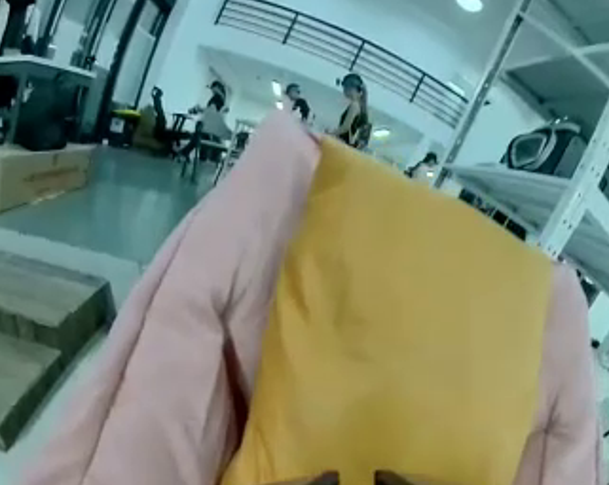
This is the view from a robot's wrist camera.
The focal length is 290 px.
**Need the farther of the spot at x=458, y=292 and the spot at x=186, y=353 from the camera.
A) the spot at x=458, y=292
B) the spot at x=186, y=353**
A

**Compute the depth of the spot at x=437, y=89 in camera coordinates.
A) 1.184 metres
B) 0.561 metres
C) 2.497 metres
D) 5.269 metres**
D

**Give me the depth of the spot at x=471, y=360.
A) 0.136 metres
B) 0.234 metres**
B

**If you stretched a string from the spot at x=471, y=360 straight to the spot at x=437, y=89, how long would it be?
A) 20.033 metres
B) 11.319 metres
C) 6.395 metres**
C

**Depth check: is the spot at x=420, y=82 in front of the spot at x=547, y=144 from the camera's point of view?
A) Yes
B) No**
B

